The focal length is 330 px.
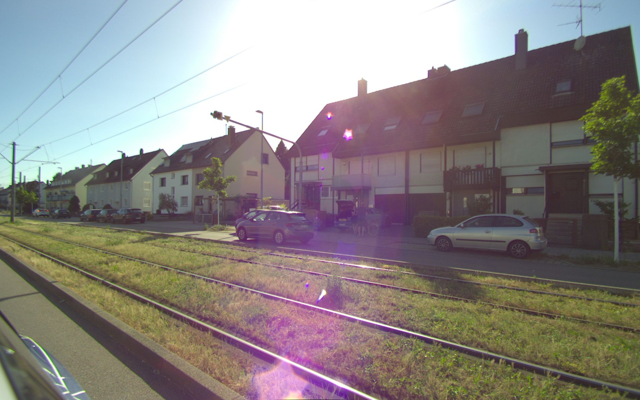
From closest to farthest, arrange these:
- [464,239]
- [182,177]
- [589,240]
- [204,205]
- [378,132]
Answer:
1. [464,239]
2. [589,240]
3. [378,132]
4. [204,205]
5. [182,177]

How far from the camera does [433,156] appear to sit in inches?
893

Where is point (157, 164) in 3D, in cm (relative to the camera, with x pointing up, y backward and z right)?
(589, -5898, -2787)

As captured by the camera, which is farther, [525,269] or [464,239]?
[464,239]

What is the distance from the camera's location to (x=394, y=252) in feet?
42.3

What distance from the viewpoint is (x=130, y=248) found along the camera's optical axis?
41.2ft

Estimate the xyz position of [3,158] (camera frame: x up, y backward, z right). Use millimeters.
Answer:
(3468, -29673, -27781)

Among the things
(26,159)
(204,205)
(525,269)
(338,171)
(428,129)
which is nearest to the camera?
(525,269)

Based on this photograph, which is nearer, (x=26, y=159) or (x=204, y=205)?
(x=26, y=159)

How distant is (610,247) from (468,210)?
890 cm

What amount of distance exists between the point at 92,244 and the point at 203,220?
16693 mm

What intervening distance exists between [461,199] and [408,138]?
5316 millimetres

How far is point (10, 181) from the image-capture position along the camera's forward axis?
2993cm

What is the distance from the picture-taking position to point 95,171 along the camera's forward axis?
7950 centimetres

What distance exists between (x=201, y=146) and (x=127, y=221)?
19.4m

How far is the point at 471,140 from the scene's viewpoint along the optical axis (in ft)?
65.2

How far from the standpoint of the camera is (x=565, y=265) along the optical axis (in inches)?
395

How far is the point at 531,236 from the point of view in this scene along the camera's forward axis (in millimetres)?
10684

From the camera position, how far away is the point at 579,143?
20674 mm

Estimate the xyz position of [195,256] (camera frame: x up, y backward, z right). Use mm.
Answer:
(-1753, -10459, -3757)

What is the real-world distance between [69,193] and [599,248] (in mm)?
94092

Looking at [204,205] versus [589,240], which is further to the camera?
[204,205]

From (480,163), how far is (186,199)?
36.4 meters
